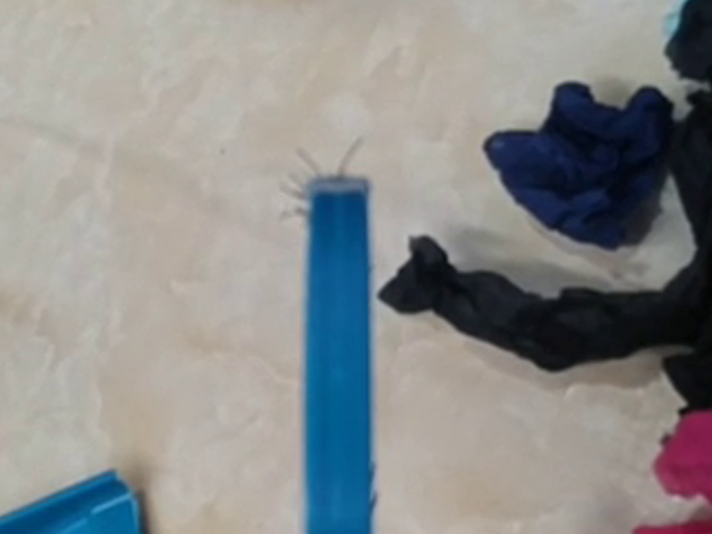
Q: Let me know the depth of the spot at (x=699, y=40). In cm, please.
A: The spot at (x=699, y=40) sits about 28.2cm away.
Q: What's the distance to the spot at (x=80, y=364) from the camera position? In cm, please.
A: I'd say 36.4cm.
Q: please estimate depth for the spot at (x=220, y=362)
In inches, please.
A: It's roughly 13.4in from the lens.
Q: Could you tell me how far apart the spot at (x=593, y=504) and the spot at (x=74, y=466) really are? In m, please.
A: My estimate is 0.166m.
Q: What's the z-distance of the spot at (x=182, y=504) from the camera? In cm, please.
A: Roughly 32.7cm.
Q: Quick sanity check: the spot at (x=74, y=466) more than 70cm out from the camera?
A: no
